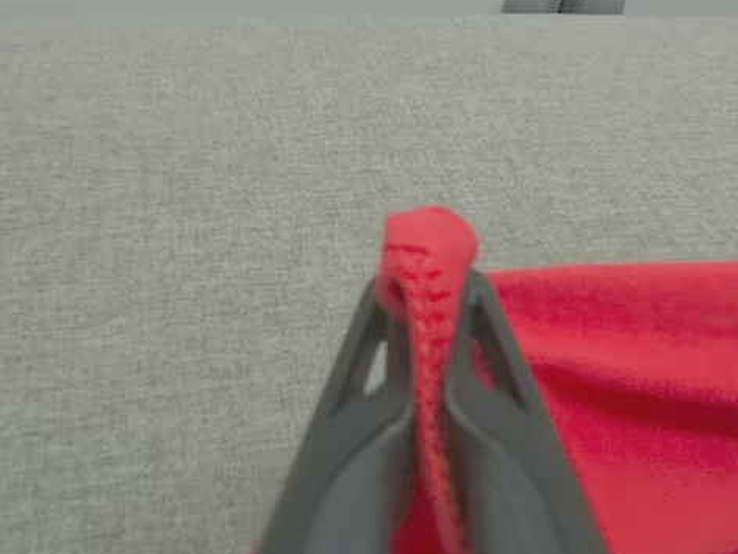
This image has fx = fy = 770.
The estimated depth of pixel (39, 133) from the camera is 25.5 centimeters.
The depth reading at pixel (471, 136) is 26.1 centimeters.
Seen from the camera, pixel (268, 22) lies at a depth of 31.9 centimeters.
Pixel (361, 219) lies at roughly 22.8 centimeters from the camera.
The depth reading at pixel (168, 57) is 29.8 centimeters.
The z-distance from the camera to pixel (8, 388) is 18.5 centimeters.
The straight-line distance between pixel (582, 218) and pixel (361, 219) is 6.8 centimeters.
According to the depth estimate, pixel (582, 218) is 23.3 centimeters from the camera.
